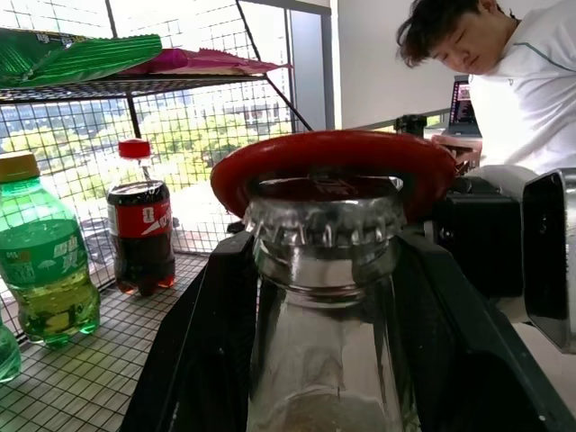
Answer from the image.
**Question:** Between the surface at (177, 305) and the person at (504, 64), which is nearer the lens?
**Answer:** surface at (177, 305)

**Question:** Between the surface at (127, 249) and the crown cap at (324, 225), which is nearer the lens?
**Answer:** crown cap at (324, 225)

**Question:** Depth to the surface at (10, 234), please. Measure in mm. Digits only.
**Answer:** 255

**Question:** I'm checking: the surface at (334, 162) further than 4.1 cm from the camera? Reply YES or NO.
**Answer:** YES

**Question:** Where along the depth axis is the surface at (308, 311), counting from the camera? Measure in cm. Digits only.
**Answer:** 7.5

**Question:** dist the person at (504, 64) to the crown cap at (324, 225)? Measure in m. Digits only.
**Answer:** 1.027

